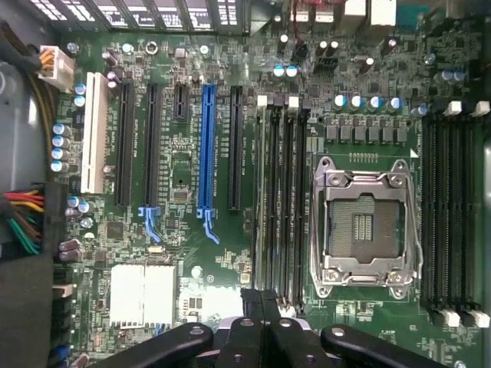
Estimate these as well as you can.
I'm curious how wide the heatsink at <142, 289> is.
45 mm

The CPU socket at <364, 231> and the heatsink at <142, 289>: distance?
165 mm

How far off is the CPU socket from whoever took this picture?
220 mm

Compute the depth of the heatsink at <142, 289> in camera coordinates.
213 mm

